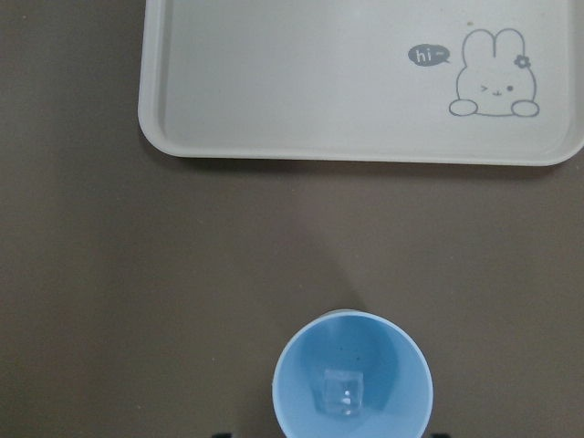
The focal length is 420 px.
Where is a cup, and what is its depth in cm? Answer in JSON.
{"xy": [353, 379], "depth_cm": 27.4}
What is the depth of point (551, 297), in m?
0.28
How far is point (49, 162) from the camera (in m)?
0.31
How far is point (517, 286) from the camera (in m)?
0.28
